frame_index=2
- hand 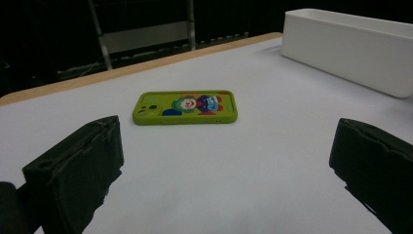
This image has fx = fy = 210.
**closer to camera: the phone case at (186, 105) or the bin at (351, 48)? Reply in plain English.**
Of the two, the phone case at (186, 105) and the bin at (351, 48), the one nearest the camera is the phone case.

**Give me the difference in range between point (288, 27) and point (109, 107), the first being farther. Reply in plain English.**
Taking point (109, 107) as the reference, point (288, 27) is farther away by 0.126 m.

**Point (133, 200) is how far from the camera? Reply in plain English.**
The estimated depth of point (133, 200) from the camera is 0.204 m.

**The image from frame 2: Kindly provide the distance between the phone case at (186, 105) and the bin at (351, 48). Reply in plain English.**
The bin at (351, 48) lies at a distance from the phone case at (186, 105) of about 0.313 m.

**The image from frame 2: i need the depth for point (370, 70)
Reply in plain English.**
Point (370, 70) is at a depth of 0.363 m.

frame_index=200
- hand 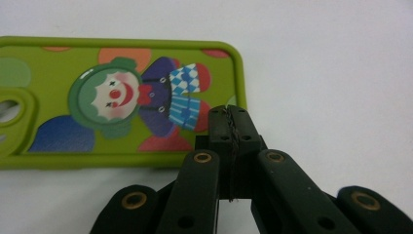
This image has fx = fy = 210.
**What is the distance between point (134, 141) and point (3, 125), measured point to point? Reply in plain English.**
Between point (134, 141) and point (3, 125), the distance is 0.064 m.

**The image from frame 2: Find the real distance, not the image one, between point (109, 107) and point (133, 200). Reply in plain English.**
Measured point to point, point (109, 107) and point (133, 200) are 0.182 m apart.

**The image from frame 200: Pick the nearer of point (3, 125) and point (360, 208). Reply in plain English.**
Of point (3, 125) and point (360, 208), the one in front from the camera's view is point (360, 208).

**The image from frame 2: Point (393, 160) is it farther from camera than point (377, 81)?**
Nope.

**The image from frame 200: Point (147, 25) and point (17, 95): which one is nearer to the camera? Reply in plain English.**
Checking point (147, 25) against point (17, 95), the one with less depth is point (17, 95).

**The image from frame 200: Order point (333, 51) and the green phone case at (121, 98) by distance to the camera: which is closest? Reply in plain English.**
In the comparison between point (333, 51) and the green phone case at (121, 98), the closer to the camera is the green phone case at (121, 98).

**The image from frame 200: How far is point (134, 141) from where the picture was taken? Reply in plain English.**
The depth of point (134, 141) is 0.107 m.

